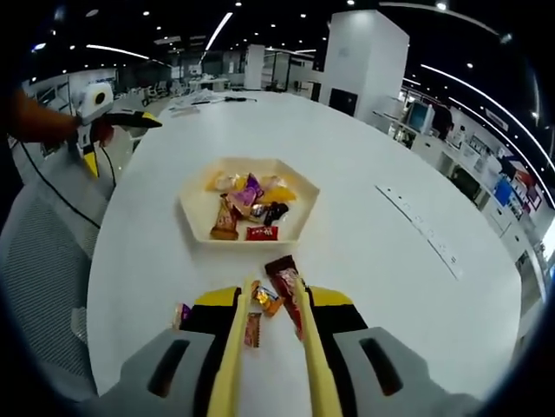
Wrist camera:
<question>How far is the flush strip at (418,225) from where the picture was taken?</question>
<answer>about 30.1 cm</answer>
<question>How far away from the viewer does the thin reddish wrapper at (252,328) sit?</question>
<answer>about 14.6 cm</answer>
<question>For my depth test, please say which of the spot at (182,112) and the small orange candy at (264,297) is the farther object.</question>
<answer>the spot at (182,112)</answer>
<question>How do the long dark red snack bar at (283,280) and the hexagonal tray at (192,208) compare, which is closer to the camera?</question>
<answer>the long dark red snack bar</answer>
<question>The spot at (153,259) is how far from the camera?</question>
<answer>about 19.6 cm</answer>
